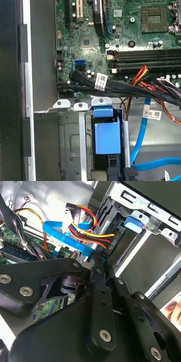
camera distance: the spot at pixel 76,58 less than the bright blue plastic carrier bracket seen at 108,136?
[1] No [2] Yes
1

Could you tell me how far apart the bright blue plastic carrier bracket seen at 108,136 and the spot at pixel 132,11 really are?
[1] 22.9 cm [2] 44.9 cm
1

please estimate depth for the spot at pixel 47,46
[1] 26.5 cm [2] 13.0 cm
1

Along the camera's optical axis, how much farther is the spot at pixel 63,32 than the spot at pixel 13,164?
[1] 34.6 cm [2] 70.1 cm [3] 8.4 cm [4] 17.1 cm
4

Could you work out the distance between the spot at pixel 47,46 and the spot at pixel 72,39?
[1] 26.3 cm [2] 13.3 cm [3] 6.7 cm
3

Please report the distance between the lens and the spot at pixel 132,11.
[1] 44.9 cm [2] 31.4 cm
2

Find the distance between the spot at pixel 72,39 and the camera.
[1] 32.1 cm [2] 16.4 cm
1

